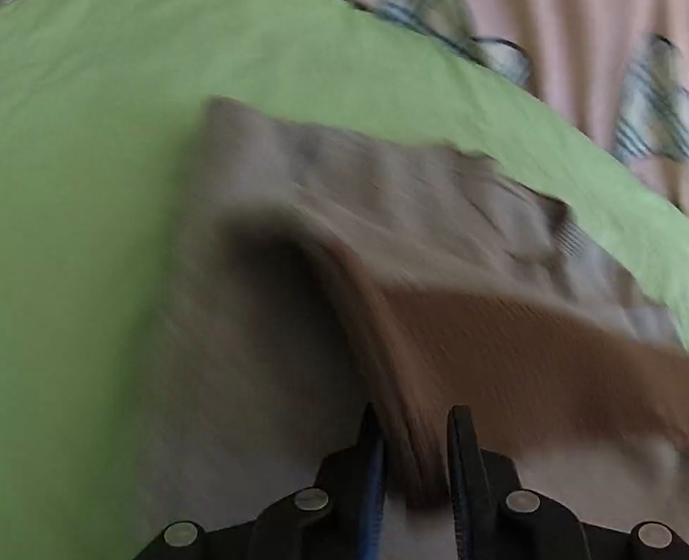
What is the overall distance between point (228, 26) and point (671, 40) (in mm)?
490

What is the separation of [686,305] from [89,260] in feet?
1.991

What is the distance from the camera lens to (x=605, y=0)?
332 mm

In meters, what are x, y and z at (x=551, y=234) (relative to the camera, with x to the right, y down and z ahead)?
(0.167, -0.039, 0.325)

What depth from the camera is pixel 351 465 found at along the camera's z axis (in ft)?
0.286

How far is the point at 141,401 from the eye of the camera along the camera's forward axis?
0.137 metres

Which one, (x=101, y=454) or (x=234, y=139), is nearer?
(x=101, y=454)

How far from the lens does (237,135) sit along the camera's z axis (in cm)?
20.3

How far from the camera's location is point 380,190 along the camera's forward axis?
0.248m

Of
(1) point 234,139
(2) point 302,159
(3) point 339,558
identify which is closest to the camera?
(3) point 339,558

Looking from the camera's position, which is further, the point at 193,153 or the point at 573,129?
the point at 573,129

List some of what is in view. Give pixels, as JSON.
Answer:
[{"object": "green sheet", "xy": [41, 184]}, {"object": "brown ribbed band", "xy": [570, 382]}]

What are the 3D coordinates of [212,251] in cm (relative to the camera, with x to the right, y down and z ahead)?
(-5.2, -1.1, 16.5)

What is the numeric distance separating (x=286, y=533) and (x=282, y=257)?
119 millimetres

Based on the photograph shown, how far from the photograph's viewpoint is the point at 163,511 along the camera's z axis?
11.5 centimetres

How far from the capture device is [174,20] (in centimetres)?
24.9

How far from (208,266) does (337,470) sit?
10.2 cm

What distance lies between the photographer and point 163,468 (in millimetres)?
123
